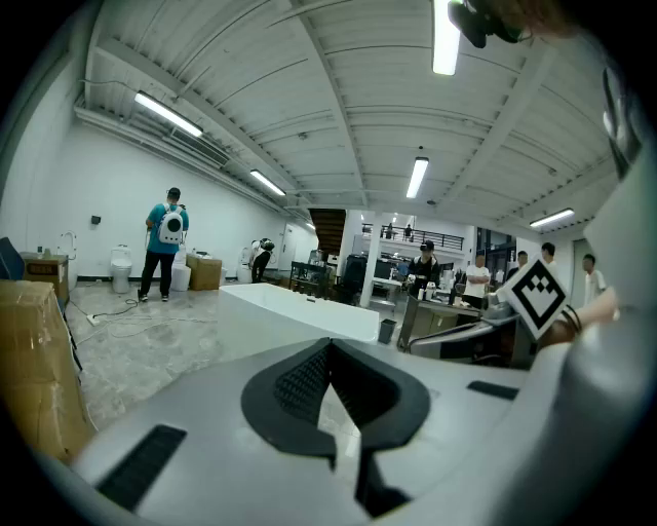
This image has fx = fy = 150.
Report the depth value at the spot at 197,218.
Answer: 2.955 meters.
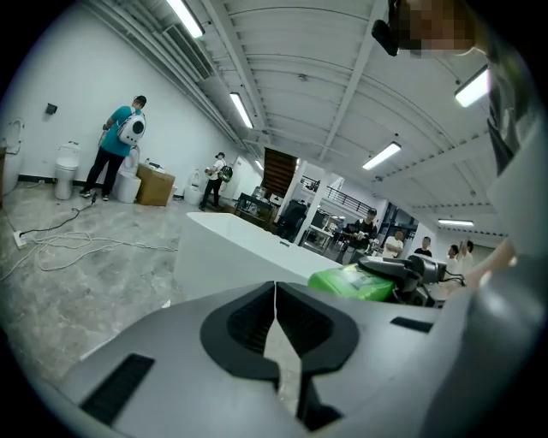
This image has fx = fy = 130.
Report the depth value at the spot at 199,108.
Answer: 2.501 meters.
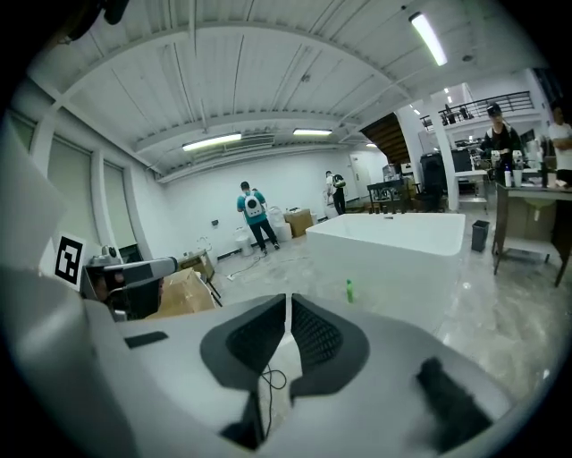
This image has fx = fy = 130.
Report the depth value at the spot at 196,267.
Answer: 2.144 meters.
